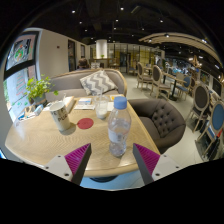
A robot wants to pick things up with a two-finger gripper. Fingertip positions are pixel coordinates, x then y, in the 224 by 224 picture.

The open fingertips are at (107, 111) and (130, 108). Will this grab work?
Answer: Yes

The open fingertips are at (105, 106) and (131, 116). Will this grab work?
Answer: Yes

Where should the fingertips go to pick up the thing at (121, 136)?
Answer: [[108, 112], [131, 109]]

